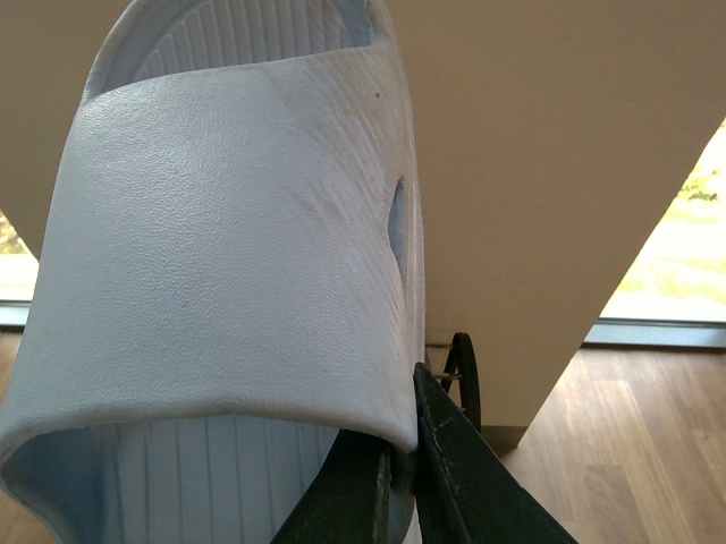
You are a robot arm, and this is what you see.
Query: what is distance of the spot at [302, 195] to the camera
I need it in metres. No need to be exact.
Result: The camera is separated from the spot at [302, 195] by 0.08 m.
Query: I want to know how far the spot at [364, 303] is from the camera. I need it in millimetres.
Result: Along the camera's viewing axis, the spot at [364, 303] is 77 mm out.
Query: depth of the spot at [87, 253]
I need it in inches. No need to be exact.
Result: The z-distance from the camera to the spot at [87, 253] is 3 in.
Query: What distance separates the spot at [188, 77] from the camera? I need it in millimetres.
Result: The depth of the spot at [188, 77] is 86 mm.
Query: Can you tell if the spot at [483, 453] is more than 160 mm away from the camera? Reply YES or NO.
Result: NO
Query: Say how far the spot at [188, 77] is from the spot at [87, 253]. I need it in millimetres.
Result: The direct distance between the spot at [188, 77] and the spot at [87, 253] works out to 38 mm.
